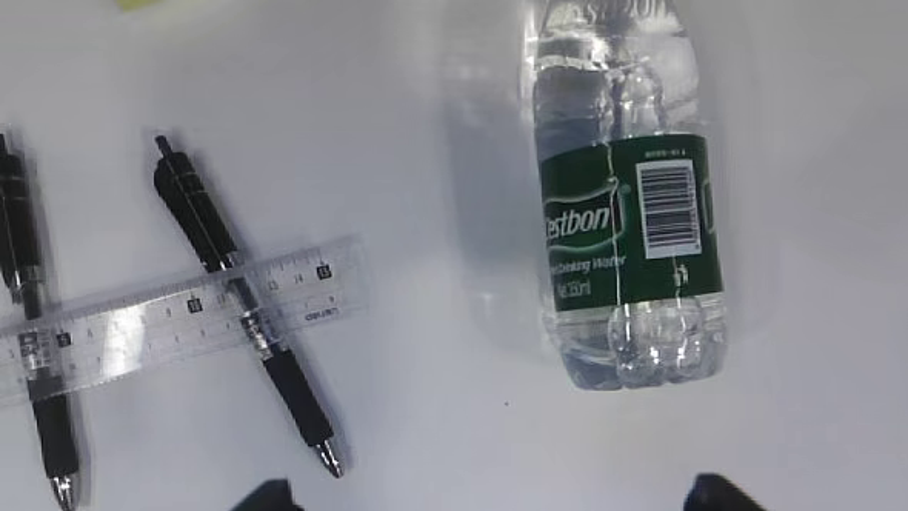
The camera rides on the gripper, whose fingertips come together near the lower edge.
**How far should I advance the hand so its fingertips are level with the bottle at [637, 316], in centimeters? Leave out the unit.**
12.8

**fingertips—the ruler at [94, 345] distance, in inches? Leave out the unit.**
8.9

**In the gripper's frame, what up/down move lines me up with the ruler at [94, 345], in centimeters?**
down by 4.8

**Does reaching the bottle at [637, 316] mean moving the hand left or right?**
right

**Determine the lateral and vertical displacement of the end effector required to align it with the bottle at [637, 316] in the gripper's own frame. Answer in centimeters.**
right by 5.2 / down by 2.2

